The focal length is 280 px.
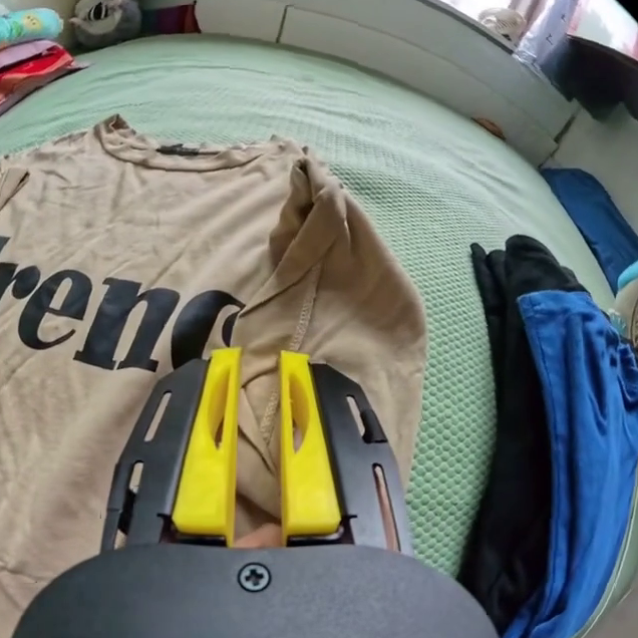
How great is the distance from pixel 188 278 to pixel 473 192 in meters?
0.528

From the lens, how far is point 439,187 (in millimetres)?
417

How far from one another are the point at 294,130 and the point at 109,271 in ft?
1.111

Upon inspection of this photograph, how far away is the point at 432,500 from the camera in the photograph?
174 millimetres

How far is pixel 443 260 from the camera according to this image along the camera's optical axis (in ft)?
1.026

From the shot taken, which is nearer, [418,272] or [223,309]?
[223,309]

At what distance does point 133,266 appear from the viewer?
0.648 ft

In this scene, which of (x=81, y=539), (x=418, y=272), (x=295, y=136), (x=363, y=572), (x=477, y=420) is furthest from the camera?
(x=295, y=136)

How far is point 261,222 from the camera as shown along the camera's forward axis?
0.257 meters

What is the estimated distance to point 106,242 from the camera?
0.200m

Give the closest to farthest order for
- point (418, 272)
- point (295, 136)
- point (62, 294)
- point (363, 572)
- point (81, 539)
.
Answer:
point (363, 572) < point (81, 539) < point (62, 294) < point (418, 272) < point (295, 136)

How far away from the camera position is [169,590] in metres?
0.030

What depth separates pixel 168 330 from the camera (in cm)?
18.1

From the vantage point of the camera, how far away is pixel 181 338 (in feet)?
0.592

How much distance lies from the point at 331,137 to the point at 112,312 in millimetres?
397

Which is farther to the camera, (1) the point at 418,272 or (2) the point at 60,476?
(1) the point at 418,272

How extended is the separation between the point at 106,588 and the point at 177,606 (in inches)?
0.59

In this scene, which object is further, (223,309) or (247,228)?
(247,228)

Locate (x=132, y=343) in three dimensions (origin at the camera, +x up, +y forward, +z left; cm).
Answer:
(-1.4, 16.9, 13.0)

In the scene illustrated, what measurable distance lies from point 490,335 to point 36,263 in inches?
17.39

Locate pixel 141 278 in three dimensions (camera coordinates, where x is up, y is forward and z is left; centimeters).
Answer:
(3.7, 19.5, 13.8)

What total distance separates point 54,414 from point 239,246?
0.198 meters

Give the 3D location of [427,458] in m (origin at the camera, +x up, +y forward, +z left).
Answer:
(-0.100, 0.188, -0.086)
